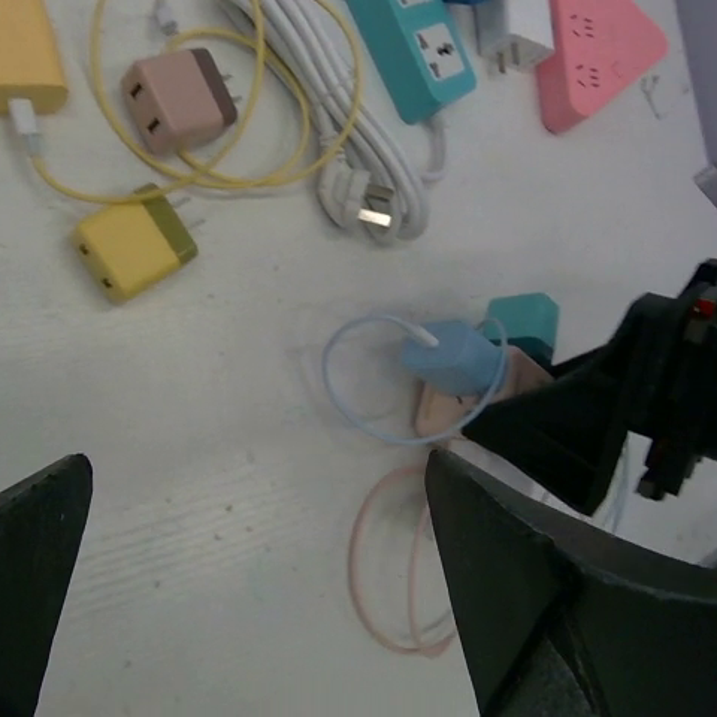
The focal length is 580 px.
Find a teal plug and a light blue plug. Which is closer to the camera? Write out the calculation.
Teal plug: pixel (529, 317), depth ≈ 35.2 cm
Light blue plug: pixel (463, 365), depth ≈ 29.6 cm
Comparison: 29.6 < 35.2
Answer: light blue plug
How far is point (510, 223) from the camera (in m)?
0.438
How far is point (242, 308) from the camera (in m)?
0.318
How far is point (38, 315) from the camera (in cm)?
26.5
